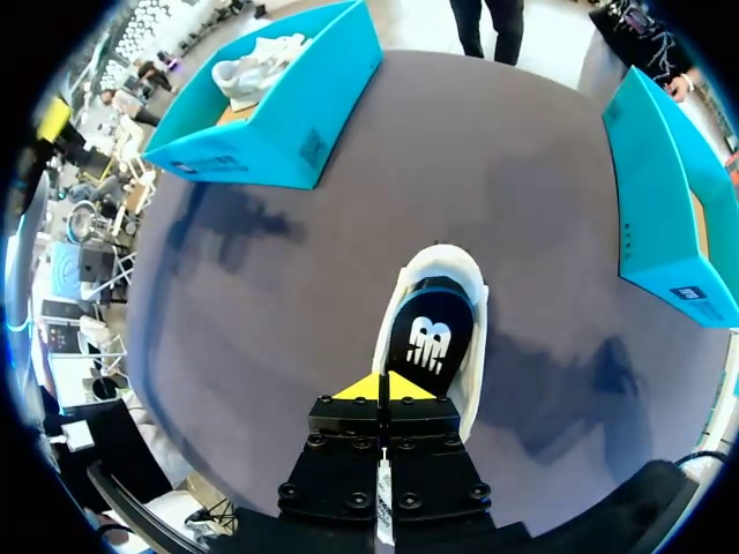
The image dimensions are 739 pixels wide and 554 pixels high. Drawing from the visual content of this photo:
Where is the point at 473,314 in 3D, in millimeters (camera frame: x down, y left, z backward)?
(19, -53, -139)

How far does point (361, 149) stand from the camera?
0.279 metres

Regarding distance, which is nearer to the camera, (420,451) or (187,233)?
(420,451)

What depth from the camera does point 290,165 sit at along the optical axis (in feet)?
0.760

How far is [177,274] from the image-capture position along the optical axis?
339 mm

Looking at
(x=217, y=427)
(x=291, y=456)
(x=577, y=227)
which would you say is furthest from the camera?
(x=217, y=427)

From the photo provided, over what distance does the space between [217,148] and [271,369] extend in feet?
0.922

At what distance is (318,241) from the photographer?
27.8 centimetres

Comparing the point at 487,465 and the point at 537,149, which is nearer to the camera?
the point at 487,465

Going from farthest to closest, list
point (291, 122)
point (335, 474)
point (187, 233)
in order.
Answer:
point (187, 233), point (291, 122), point (335, 474)

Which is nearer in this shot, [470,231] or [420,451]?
[420,451]

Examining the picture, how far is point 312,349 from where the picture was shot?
0.877ft

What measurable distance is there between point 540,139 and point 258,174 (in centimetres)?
38.4

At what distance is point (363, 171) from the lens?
0.904 ft

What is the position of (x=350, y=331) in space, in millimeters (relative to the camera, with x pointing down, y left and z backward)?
(52, 38, -260)

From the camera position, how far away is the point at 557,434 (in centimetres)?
19.8

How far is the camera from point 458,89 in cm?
26.2

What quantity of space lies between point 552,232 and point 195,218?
558mm

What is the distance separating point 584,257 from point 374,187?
0.266 m

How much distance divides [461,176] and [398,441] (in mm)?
267

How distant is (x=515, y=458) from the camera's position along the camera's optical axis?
206mm

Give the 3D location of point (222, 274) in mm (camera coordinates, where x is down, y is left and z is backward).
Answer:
(-15, 247, -308)

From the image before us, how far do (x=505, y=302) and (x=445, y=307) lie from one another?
0.413 ft
